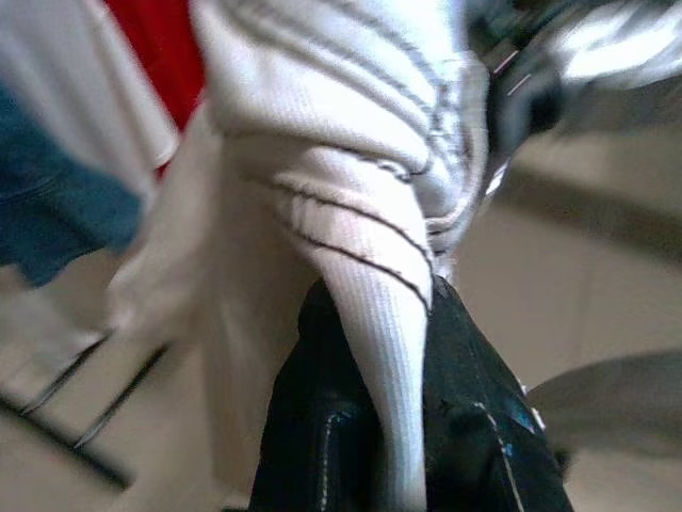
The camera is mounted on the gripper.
is the spot at pixel (x=399, y=469) more distant from the lens than the spot at pixel (x=112, y=80)
Answer in JSON. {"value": false}
Could you estimate how far the spot at pixel (x=325, y=120) is from the camera in centimeters? Answer in JSON. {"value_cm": 6.1}
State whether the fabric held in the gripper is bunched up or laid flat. Bunched up
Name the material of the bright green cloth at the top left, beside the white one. There is no bright green cloth there; the bright one beside the white cloth is red, and its material isn't clear.
Tell me how much more distant the spot at pixel (x=99, y=22) is than the spot at pixel (x=285, y=154). (Unit: centimeters) Answer in JSON. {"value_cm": 40.3}
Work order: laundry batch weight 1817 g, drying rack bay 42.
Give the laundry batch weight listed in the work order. The listed laundry batch weight is 1817 g.
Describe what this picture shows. A black gripper holds a piece of pale fabric with dark stitching, with other garments and a pale floor blurred in the background.
please estimate depth for the white garment at (x=390, y=320)
(Unit: centimeters) Answer in JSON. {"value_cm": 5.6}
